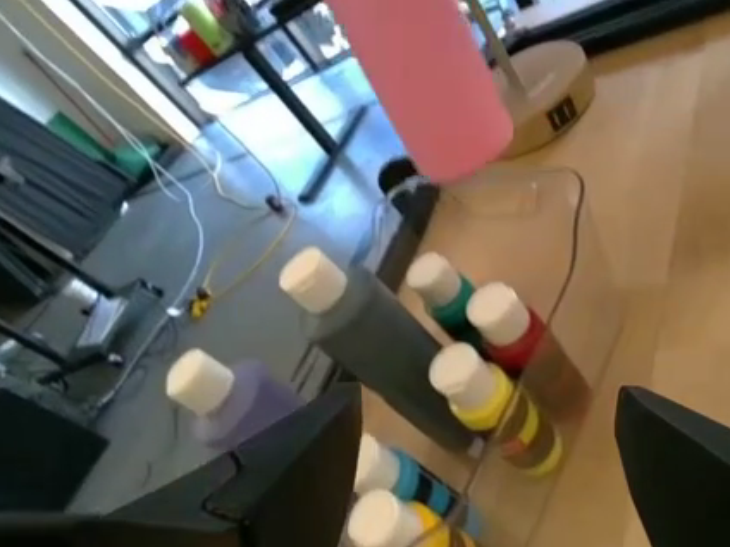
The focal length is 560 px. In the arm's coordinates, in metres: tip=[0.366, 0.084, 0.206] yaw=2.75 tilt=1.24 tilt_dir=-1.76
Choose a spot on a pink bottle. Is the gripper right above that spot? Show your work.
Pink bottle: pixel (408, 33)
Going straight down, the gripper lands: below the image
Error right in the image: about -0.013 m
Error up in the image: about 0.199 m
Image right, in the arm's axes = (cos(yaw), sin(yaw)) = (cos(2.75), sin(2.75)) = (-0.924, 0.382)
Image up, in the arm's axes = (-sin(yaw), cos(yaw)) = (-0.382, -0.924)
Move = error right * image right + error up * image up = -0.013 * (-0.924, 0.382) + 0.199 * (-0.382, -0.924) = (-0.064, -0.189) m
Target = tip + move = (0.366, 0.084) + (-0.064, -0.189) = (0.302, -0.105) m
Distance to move = sqrt((-0.064)^2 + (-0.189)^2) = 0.200 m
Lined up (within 0.02 m)? 0.200 >= 0.02, so no
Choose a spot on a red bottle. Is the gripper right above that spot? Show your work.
Red bottle: pixel (524, 348)
Going straight down, the gripper lands: below the image
Error right in the image: about -0.030 m
Error up in the image: about 0.136 m
Image right, in the arm's axes = (cos(yaw), sin(yaw)) = (cos(2.75), sin(2.75)) = (-0.924, 0.382)
Image up, in the arm's axes = (-sin(yaw), cos(yaw)) = (-0.382, -0.924)
Move = error right * image right + error up * image up = -0.030 * (-0.924, 0.382) + 0.136 * (-0.382, -0.924) = (-0.024, -0.137) m
Target = tip + move = (0.366, 0.084) + (-0.024, -0.137) = (0.342, -0.053) m
Distance to move = sqrt((-0.024)^2 + (-0.137)^2) = 0.139 m
Lined up (within 0.02 m)? 0.139 >= 0.02, so no
